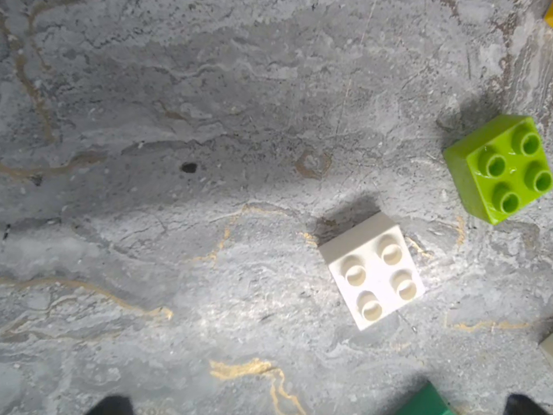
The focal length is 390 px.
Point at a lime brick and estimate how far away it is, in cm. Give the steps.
Position in the image: (496, 162)
Endpoints: (477, 130), (524, 205)
Size in the image = √((524 − 477)² + (205 − 130)²) = 89 px
Real size ≈ 3.5 cm
Depth = focal length × real size / size in the image = 390 × 3.5 / 89 = 15.3 cm
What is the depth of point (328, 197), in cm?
16.8
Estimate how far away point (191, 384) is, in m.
0.174
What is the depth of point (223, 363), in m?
0.174
